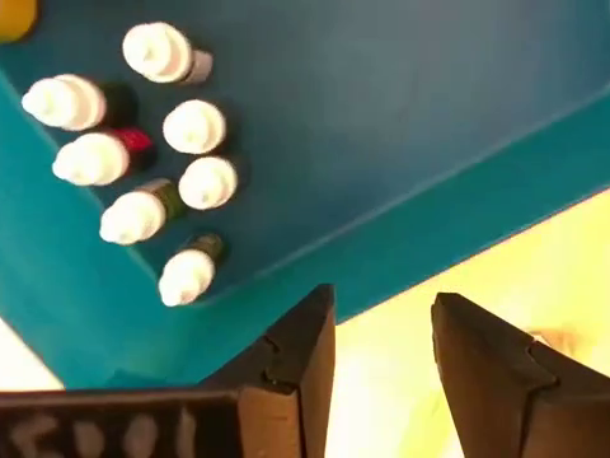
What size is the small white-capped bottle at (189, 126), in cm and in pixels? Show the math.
Physical span ≈ 2.0 cm
Opposite edges: (163, 126), (225, 126)
Apparent span = 225 - 163 = 62 px
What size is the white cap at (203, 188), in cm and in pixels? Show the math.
Physical span ≈ 2.1 cm
Opposite edges: (187, 204), (229, 163)
Apparent span = √((229 - 187)² + (204 - 163)²) = 59 px
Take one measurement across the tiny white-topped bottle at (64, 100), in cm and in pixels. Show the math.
Physical span ≈ 1.7 cm
Opposite edges: (64, 75), (64, 129)
Apparent span = 129 - 75 = 54 px
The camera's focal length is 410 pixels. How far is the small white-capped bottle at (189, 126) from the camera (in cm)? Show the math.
Depth = focal length × physical span / apparent span = 410 × 2.0 / 62 = 13.2 cm
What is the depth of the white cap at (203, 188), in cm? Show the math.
Depth = focal length × physical span / apparent span = 410 × 2.1 / 59 = 14.6 cm
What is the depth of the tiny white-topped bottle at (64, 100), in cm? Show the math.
Depth = focal length × physical span / apparent span = 410 × 1.7 / 54 = 12.9 cm
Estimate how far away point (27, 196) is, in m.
0.151
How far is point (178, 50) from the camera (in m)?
0.133
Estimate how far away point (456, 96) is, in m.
0.176
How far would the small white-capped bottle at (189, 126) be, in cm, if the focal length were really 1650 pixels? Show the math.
Depth = focal length × physical span / apparent span = 1650 × 2.0 / 62 = 53.2 cm
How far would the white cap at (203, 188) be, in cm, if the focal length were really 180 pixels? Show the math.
Depth = focal length × physical span / apparent span = 180 × 2.1 / 59 = 6.4 cm
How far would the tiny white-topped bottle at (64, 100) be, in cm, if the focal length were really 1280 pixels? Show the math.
Depth = focal length × physical span / apparent span = 1280 × 1.7 / 54 = 40.3 cm
